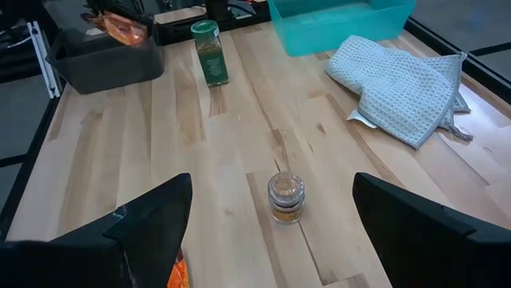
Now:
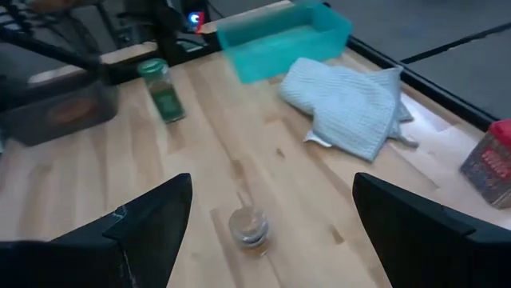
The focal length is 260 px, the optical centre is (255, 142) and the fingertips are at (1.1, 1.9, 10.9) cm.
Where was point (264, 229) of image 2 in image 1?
[300, 196]
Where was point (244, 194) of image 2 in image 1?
[281, 163]
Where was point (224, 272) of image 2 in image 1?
[256, 232]
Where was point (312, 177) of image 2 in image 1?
[352, 155]
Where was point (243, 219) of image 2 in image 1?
[282, 182]
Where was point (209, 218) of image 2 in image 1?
[245, 180]
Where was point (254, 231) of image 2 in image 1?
[290, 197]
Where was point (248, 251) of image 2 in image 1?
[282, 215]
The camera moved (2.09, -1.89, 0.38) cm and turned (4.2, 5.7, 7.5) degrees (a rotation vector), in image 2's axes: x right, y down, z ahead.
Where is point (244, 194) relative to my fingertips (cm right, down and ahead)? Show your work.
In image 1: (281, 163)
Lens distortion: small
Without the rotation = (281, 163) rotated by (-4.2, -5.7, -7.5) degrees = (259, 180)
Disparity in x = 259 - 244 = 15 px
Pixels from centre = 259 - 255 = 4 px
Depth = (focal length * move right - pixels from centre * move ahead) / disparity = (260 * 2.09 - 4 * 0.38) / 15 = (543.4 - 1.52) / 15 = 541.88 / 15 = 36.1 cm
Right of the camera = (x - centre x) * depth / focal length = (244 - 255) * 36.1 / 260 = -1.5 cm
Down from the camera = (y - centre y) * depth / focal length = (194 - 142) * 36.1 / 260 = 7.2 cm
Offset = (right, down, depth) - fingertips = (-1.5, 7.2, 36.1) - (1.1, 1.9, 10.9) = (-2.6, 5.3, 25.2) cm
Would the fingertips close on that exact spot? no
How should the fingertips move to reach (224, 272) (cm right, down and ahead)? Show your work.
In image 1: (256, 232)
Lens distortion: small
Without the rotation = (256, 232) rotated by (-4.2, -5.7, -7.5) degrees = (243, 255)
Disparity in x = 243 - 224 = 19 px
Pixels from centre = 243 - 255 = -12 px
Depth = (focal length * move right - pixels from centre * move ahead) / disparity = (260 * 2.09 - (-12) * 0.38) / 19 = (543.4 - (-4.56)) / 19 = 547.96 / 19 = 28.8 cm
Right of the camera = (x - centre x) * depth / focal length = (224 - 255) * 28.8 / 260 = -3.4 cm
Down from the camera = (y - centre y) * depth / focal length = (272 - 142) * 28.8 / 260 = 14.4 cm
Offset = (right, down, depth) - fingertips = (-3.4, 14.4, 28.8) - (1.1, 1.9, 10.9) = (-4.5, 12.5, 17.9) cm
Would the fingertips close on that exact spot? no
